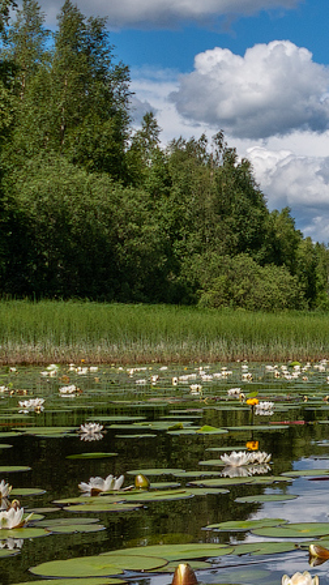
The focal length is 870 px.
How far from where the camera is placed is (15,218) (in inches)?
1341

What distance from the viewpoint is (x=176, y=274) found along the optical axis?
47.1 meters

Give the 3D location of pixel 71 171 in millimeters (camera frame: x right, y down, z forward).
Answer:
(-3877, -5003, 37001)

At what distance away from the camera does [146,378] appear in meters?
14.1

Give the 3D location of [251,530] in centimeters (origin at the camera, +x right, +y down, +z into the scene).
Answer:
(34, 94, 338)

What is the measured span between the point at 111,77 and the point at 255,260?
13.9 meters

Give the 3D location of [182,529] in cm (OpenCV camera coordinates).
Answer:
(7, 96, 347)

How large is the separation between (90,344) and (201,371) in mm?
3749

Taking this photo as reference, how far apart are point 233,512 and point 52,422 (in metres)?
4.10

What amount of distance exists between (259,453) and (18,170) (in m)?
35.2

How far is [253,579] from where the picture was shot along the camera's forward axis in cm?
272

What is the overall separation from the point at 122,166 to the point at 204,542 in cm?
4404

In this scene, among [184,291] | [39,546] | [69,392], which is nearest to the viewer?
[39,546]

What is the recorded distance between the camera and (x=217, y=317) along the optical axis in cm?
2165

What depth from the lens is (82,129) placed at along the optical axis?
4467cm

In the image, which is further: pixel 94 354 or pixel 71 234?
pixel 71 234

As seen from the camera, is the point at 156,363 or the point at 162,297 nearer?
the point at 156,363

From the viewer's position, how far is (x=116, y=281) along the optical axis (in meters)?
38.6

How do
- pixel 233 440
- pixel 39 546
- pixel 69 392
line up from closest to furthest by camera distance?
pixel 39 546 → pixel 233 440 → pixel 69 392

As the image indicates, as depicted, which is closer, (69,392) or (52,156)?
(69,392)

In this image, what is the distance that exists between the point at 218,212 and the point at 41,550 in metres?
51.1

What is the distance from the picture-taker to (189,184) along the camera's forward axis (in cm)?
5553

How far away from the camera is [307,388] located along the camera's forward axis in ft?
38.8
